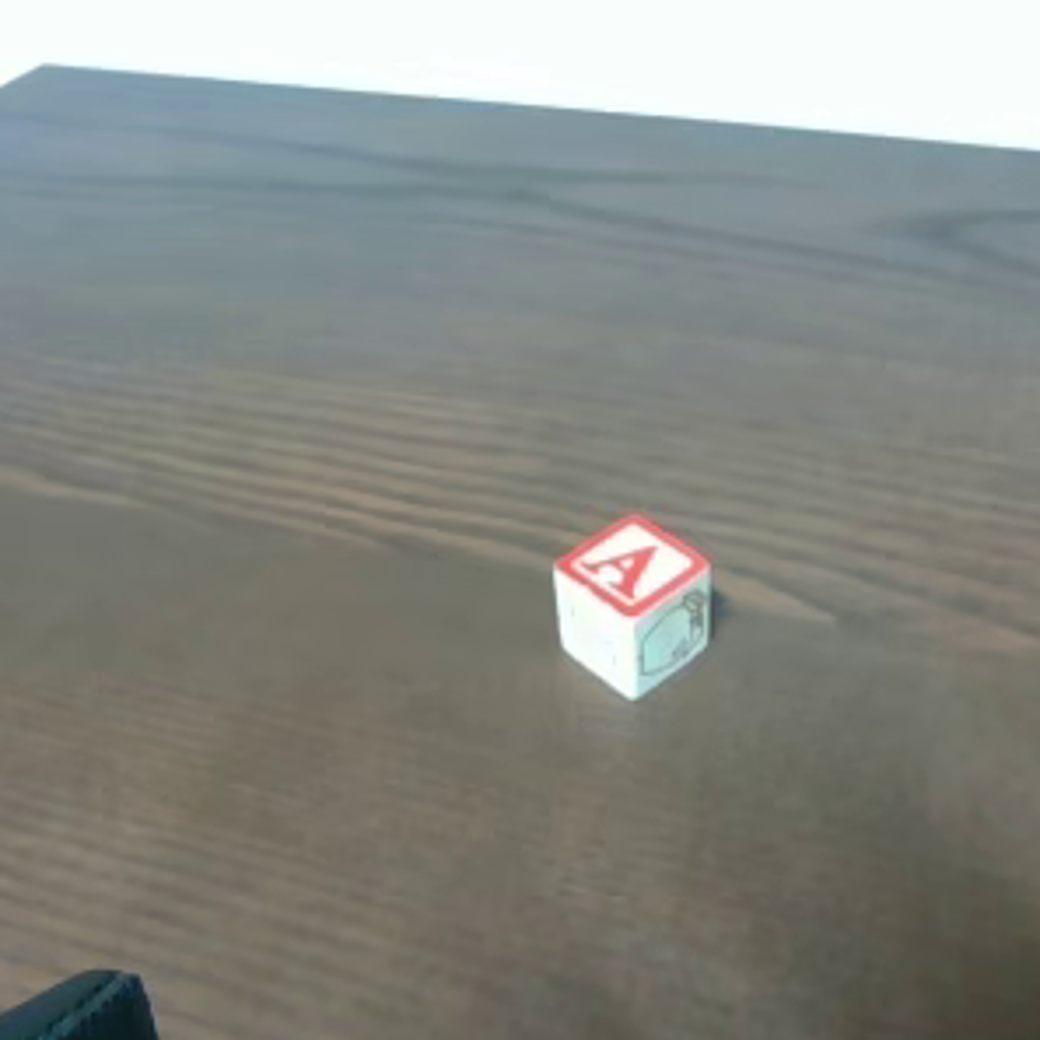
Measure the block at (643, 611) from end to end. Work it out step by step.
Physical span ≈ 4.3 cm
Opposite edges: (578, 546), (692, 660)
Apparent span = sqrt((692 - 578)^2 + (660 - 546)^2) = 161 px
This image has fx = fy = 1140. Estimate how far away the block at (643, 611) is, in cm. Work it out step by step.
Depth = focal length * physical span / apparent span = 1140 * 4.3 / 161 = 30.4 cm
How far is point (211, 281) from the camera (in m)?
0.460
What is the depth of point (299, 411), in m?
0.395
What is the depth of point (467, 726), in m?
0.294
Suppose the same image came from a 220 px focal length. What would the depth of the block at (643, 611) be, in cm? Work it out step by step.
Depth = focal length * physical span / apparent span = 220 * 4.3 / 161 = 5.9 cm
